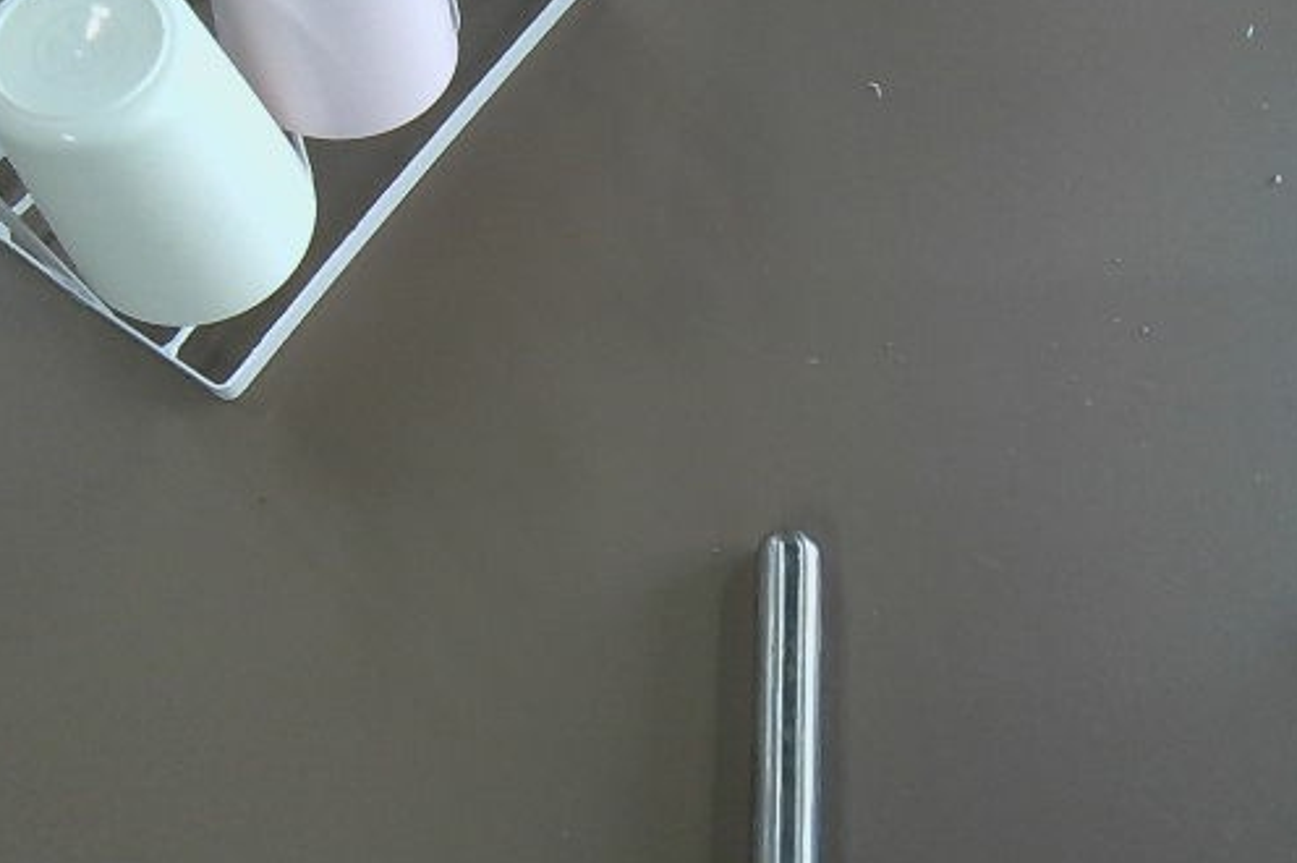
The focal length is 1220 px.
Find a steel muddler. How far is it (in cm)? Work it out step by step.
Position in the image: (783, 804)
Opposite edges: (754, 803), (819, 804)
Apparent size = sqrt((819 - 754)^2 + (804 - 803)^2) = 65 px
Physical size: about 2.3 cm
Depth = focal length * physical size / apparent size = 1220 * 2.3 / 65 = 43.2 cm
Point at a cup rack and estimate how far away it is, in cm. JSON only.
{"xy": [236, 380], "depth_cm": 44.4}
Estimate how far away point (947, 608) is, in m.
0.461
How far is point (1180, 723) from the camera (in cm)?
46.0
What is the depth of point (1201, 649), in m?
0.468
